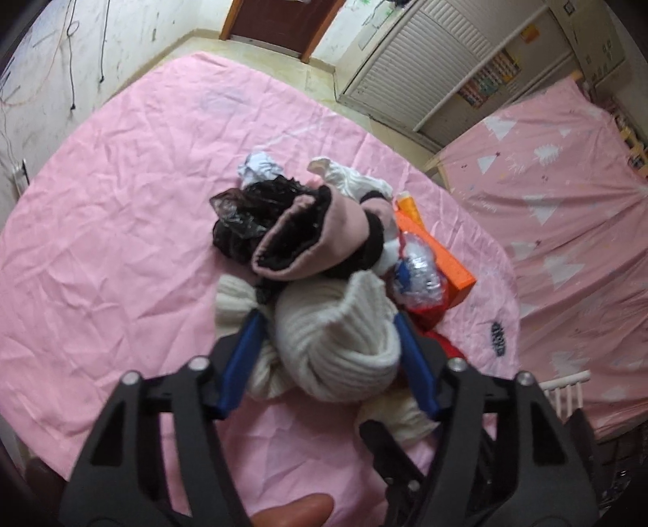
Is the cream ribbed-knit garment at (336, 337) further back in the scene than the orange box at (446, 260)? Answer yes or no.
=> no
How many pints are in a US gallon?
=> Eight pints
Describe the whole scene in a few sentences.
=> A pink-covered table holds a heap of items, including cream knitwear, a pink piece with a dark fuzzy lining, a black plastic bag and something orange. A gripper with blue pads extends in from the bottom, with a fingertip visible at the edge. Behind the table are a bed with pink patterned bedding, a pale wardrobe, a brown door and a scuffed white wall with hanging cables.
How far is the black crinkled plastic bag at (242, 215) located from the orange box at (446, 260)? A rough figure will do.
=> 5 inches
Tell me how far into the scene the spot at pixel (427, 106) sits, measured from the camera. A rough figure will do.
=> 68 inches
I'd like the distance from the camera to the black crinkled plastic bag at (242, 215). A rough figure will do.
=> 5 inches
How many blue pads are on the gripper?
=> Two
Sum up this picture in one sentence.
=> A black and blue gripper reaches toward a pile of knitwear, plastic packaging and other small items on a table covered with a pink cloth.
